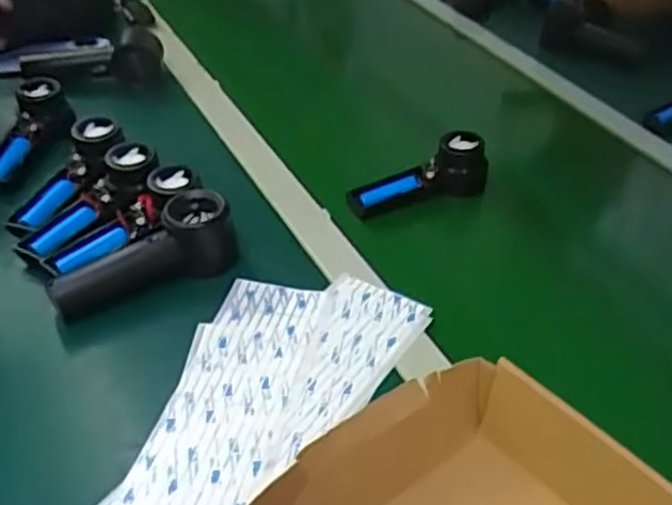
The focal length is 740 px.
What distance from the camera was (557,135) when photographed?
129.3 cm

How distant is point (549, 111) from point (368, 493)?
0.93 meters

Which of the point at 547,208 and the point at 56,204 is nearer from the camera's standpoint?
the point at 56,204

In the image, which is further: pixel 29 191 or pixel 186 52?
pixel 186 52

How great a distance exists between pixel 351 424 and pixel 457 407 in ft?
0.27

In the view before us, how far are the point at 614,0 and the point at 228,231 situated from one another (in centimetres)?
78.2

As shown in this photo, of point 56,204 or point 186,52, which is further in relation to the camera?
point 186,52

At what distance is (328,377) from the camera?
1.914 ft

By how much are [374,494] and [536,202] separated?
3.813ft

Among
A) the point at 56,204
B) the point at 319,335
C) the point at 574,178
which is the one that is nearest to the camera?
the point at 319,335

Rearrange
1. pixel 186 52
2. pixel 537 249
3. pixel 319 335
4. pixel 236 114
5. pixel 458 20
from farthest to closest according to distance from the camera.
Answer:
1. pixel 537 249
2. pixel 458 20
3. pixel 186 52
4. pixel 236 114
5. pixel 319 335

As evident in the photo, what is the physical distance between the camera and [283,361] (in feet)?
1.95

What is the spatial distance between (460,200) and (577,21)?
0.54m

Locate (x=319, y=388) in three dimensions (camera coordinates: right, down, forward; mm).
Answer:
(-12, 104, 571)

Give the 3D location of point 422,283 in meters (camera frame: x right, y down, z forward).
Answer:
(0.097, 0.034, 0.819)

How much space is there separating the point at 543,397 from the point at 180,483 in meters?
0.25

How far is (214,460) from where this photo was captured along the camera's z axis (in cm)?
52.2

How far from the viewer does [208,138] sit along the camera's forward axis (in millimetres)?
876

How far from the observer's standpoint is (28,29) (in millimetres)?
1114

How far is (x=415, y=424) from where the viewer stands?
497 mm

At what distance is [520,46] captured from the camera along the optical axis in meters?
1.21

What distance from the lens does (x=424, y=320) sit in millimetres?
628

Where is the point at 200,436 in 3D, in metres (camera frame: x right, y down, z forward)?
(-0.097, 0.132, 0.541)
